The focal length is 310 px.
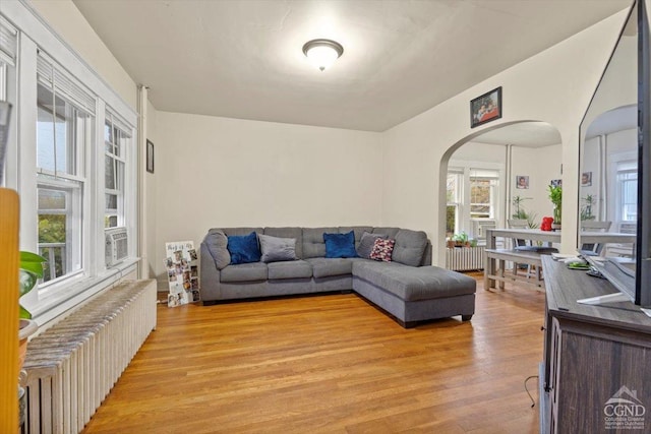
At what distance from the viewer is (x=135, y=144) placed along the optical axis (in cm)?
335

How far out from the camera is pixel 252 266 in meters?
3.94

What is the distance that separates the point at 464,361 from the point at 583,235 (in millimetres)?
1231

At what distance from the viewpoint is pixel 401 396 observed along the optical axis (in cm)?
191

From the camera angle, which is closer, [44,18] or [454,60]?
[44,18]

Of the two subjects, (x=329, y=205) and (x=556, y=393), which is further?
(x=329, y=205)

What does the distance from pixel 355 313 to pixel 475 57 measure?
2.82m

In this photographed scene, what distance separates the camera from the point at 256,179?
190 inches

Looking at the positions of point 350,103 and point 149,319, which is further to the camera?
point 350,103

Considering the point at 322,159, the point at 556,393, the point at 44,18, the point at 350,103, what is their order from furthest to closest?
the point at 322,159 > the point at 350,103 > the point at 44,18 > the point at 556,393

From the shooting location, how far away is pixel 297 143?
503cm

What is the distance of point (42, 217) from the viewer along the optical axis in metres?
1.95

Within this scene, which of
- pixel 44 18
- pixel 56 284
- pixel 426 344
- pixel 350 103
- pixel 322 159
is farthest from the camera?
pixel 322 159

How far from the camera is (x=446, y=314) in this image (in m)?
3.13

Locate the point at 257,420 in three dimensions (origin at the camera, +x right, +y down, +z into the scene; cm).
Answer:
(-37, 113, 169)

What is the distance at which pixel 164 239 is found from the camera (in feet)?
14.5

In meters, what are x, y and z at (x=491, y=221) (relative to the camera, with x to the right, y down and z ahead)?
(3.43, 0.08, 6.29)

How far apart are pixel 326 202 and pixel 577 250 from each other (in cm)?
354

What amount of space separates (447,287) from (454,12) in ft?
7.74

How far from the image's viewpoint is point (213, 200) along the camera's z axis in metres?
4.63

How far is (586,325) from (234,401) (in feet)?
5.94

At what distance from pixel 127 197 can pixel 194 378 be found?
7.02 ft

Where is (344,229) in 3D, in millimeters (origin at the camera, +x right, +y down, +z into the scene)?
(309, 200, 5012)
